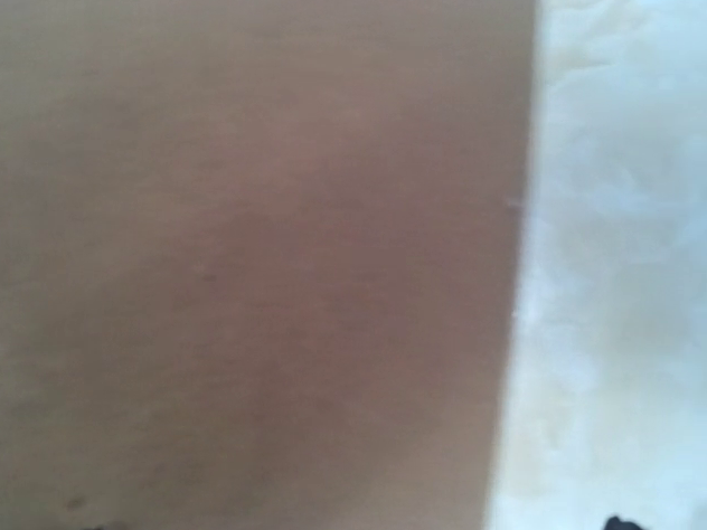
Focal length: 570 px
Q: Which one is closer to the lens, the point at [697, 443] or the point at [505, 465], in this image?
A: Of the point at [697, 443] and the point at [505, 465], the one in front from the camera's view is the point at [697, 443].
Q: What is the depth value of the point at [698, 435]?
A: The camera is separated from the point at [698, 435] by 15.8 centimetres.
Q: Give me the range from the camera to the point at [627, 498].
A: The depth of the point at [627, 498] is 16.4 centimetres.
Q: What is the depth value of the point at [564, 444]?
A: From where the picture was taken, the point at [564, 444] is about 17.7 centimetres away.
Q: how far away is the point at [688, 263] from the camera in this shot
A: The point at [688, 263] sits 16.8 centimetres from the camera.
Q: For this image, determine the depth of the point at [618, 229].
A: The range from the camera to the point at [618, 229] is 18.1 centimetres.
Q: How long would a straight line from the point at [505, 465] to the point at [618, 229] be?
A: Straight-line distance, the point at [505, 465] to the point at [618, 229]: 8.8 centimetres.
